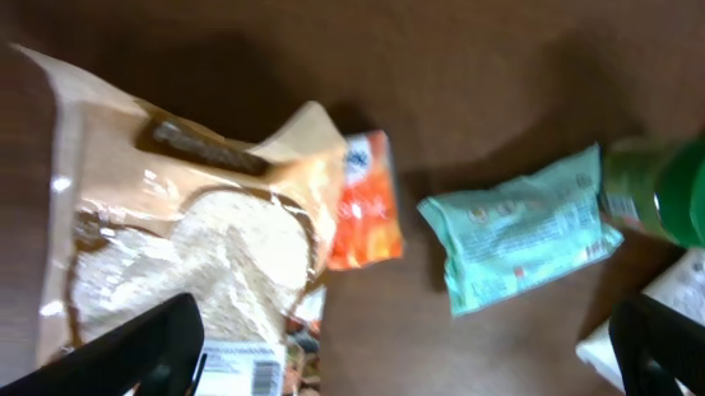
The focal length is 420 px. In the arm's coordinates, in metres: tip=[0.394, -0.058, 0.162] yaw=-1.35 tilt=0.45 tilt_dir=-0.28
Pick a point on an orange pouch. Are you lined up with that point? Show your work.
Orange pouch: pixel (370, 236)
Spot straight below the gripper: (348, 210)
Offset right in the picture ≈ 0.013 m
Offset up in the picture ≈ -0.015 m
Picture right, in the arm's axes = (cos(yaw), sin(yaw)) = (cos(-1.35), sin(-1.35)) = (0.219, -0.976)
Picture up, in the arm's axes = (-sin(yaw), cos(yaw)) = (0.976, 0.219)
Move = offset right * picture right + offset up * picture up = 0.013 * (0.219, -0.976) + (-0.015) * (0.976, 0.219) = (-0.012, -0.016) m
New position = tip + move = (0.394, -0.058) + (-0.012, -0.016) = (0.382, -0.074) m
Length of the move = sqrt((-0.012)^2 + (-0.016)^2) = 0.02000 m
Lined up (within 0.02 m)? 0.02000 >= 0.02, so no
